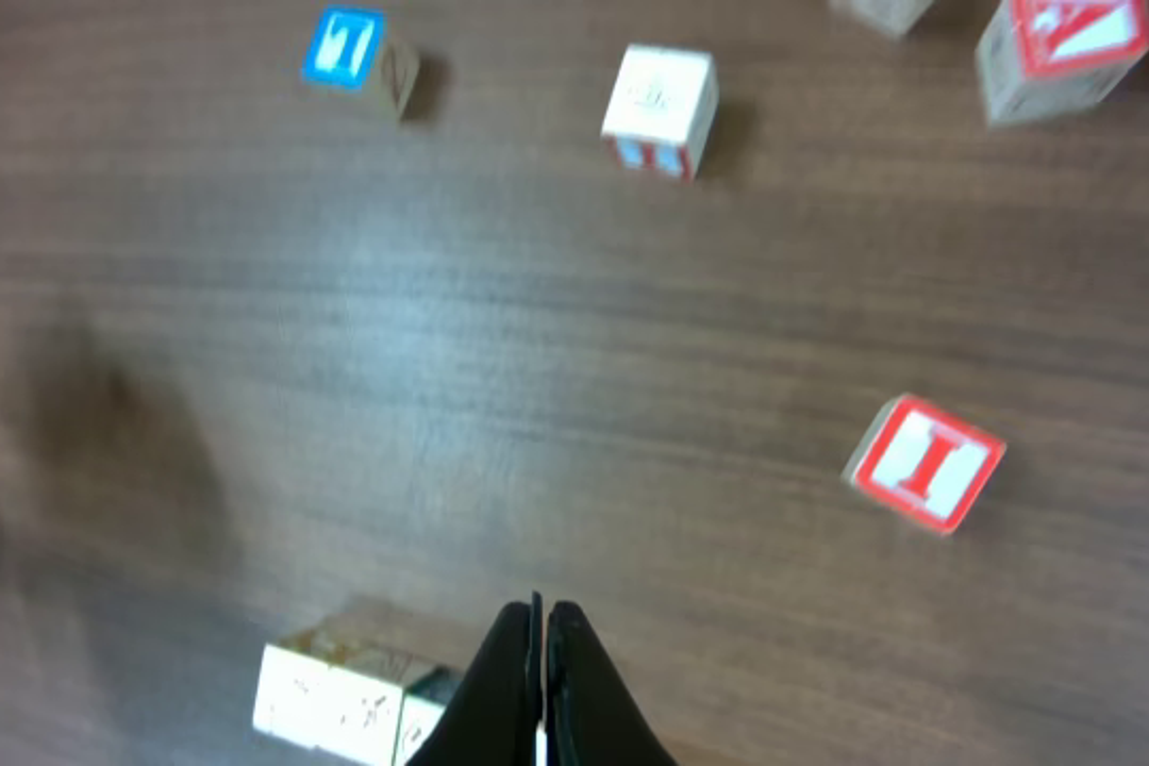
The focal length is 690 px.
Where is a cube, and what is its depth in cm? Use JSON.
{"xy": [664, 98], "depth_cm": 22.9}
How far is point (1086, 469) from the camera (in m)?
0.206
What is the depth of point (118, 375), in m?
0.330
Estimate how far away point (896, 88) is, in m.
0.235
